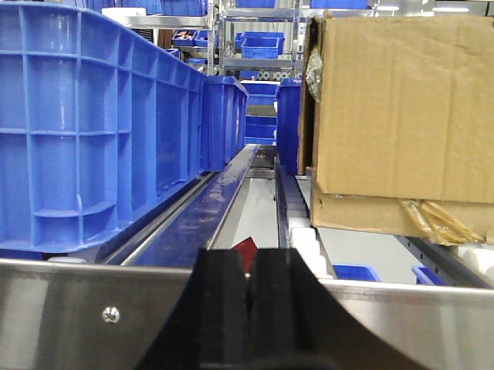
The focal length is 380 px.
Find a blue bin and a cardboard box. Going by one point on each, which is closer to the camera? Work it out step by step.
Blue bin: at (78, 116), depth ~ 25.8 cm
Cardboard box: at (401, 108), depth ~ 33.5 cm
Depths: 25.8 < 33.5
Closer to the camera: blue bin
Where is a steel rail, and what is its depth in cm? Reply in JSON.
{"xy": [78, 309], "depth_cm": 19.4}
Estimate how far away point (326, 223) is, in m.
0.37
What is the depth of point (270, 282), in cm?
9.5
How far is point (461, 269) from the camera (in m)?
0.32
